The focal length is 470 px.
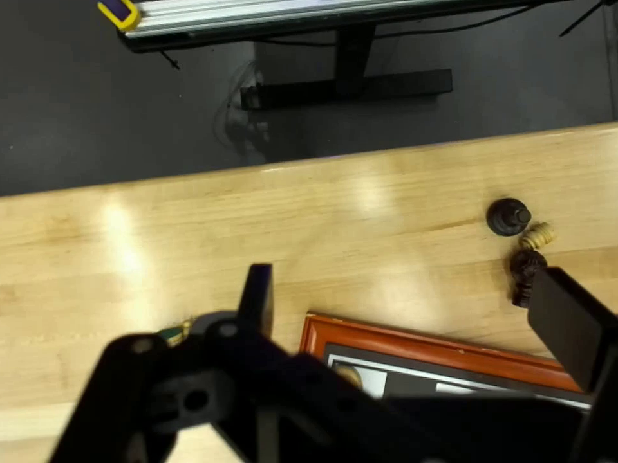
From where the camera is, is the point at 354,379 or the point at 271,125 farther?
the point at 271,125

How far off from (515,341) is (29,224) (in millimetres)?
417

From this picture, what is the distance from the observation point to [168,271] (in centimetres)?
40.1

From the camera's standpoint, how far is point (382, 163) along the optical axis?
0.395m

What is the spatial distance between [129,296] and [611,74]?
56.77 inches

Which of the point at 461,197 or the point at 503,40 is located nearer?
the point at 461,197

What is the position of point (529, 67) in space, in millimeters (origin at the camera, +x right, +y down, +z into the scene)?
(629, -469, 1336)

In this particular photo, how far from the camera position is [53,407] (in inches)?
15.77

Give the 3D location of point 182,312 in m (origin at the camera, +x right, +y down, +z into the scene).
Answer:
(-0.106, 0.068, 0.397)

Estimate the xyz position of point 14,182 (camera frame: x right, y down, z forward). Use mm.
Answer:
(-890, -147, 1445)

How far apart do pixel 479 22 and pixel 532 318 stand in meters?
1.405

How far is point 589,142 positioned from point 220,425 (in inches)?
14.78

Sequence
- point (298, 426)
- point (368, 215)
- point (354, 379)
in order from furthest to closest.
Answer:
point (368, 215), point (354, 379), point (298, 426)

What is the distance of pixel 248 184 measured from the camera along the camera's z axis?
1.322 feet

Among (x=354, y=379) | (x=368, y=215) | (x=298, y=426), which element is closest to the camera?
(x=298, y=426)

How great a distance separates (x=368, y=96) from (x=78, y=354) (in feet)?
3.683

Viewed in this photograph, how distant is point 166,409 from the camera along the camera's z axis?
0.354ft

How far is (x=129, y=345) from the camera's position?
10.4cm

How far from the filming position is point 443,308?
1.273 ft

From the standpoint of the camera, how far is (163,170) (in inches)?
56.21

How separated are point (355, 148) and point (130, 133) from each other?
2.220 ft

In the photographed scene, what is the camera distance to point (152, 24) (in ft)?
1.724
